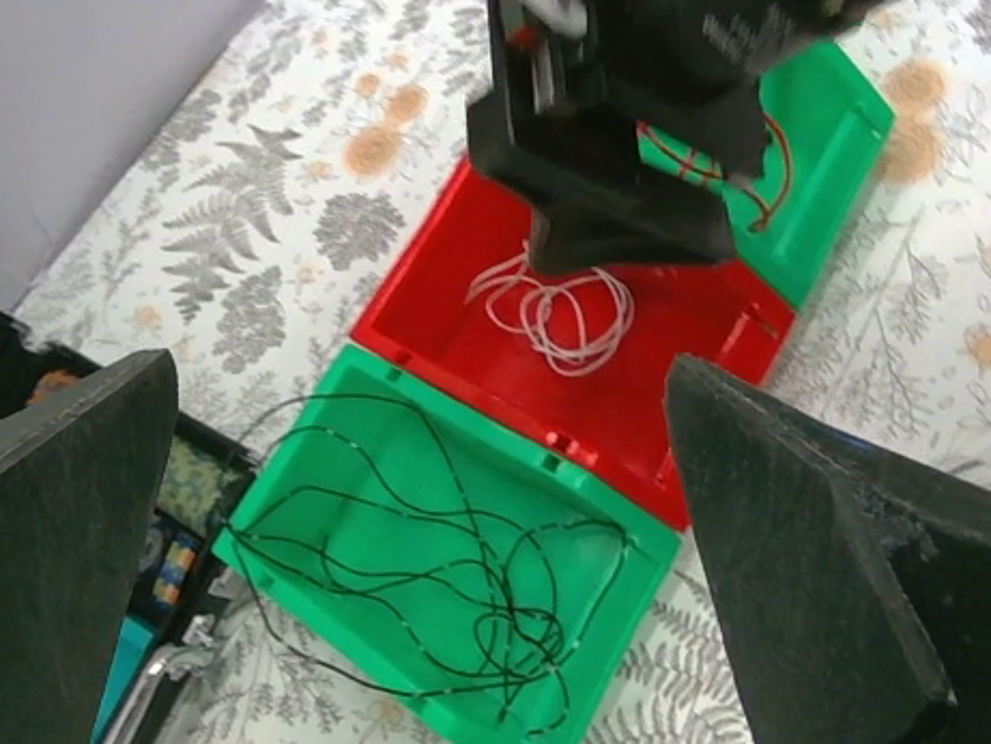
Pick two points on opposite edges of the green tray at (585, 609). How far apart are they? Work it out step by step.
Actual size ~ 18.2 cm
Edge pixels: (269, 464), (618, 663)
Size in pixels = sqrt((618 - 269)**2 + (663 - 464)**2) = 402 px
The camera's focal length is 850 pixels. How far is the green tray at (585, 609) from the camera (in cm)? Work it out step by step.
Distance from the camera = focal length * actual size / size in pixels = 850 * 18.2 / 402 = 38.5 cm
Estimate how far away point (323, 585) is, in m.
0.409
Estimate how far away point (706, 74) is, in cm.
21.6
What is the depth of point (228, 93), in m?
0.648
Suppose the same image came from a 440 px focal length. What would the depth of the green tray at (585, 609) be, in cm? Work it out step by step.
Distance from the camera = focal length * actual size / size in pixels = 440 * 18.2 / 402 = 19.9 cm
